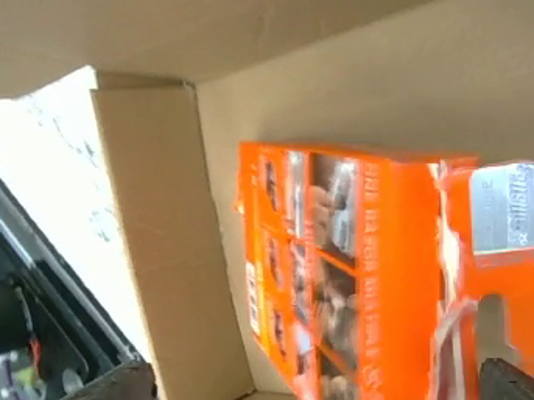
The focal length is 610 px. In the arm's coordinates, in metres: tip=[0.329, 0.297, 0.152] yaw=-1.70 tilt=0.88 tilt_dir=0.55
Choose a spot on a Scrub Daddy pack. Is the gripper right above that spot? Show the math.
Scrub Daddy pack: at (374, 249)
Where the gripper would land: (367, 347)
Offset right in the image ≈ 0.001 m
Offset up in the image ≈ 0.026 m
Image right, in the arm's axes = (cos(yaw), sin(yaw)) = (cos(-1.70), sin(-1.70)) = (-0.129, -0.992)
Image up, in the arm's axes = (-sin(yaw), cos(yaw)) = (0.992, -0.129)
Move = offset right · image right + offset up · image up = 0.001 · (-0.129, -0.992) + 0.026 · (0.992, -0.129) = (0.026, -0.004) m
New position = tip + move = (0.329, 0.297) + (0.026, -0.004) = (0.355, 0.293) m
Distance to move = √(0.026² + (-0.004)²) = 0.026 m
Lined up (within 0.02 m)? 0.026 ≥ 0.02, so no
